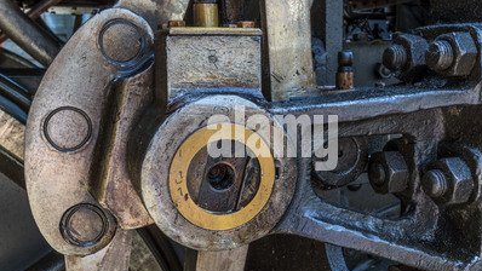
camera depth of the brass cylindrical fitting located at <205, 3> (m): 1.35
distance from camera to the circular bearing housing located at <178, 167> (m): 1.27
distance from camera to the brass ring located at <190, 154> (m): 1.27
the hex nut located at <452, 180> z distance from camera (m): 1.48
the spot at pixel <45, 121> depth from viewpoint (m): 1.37
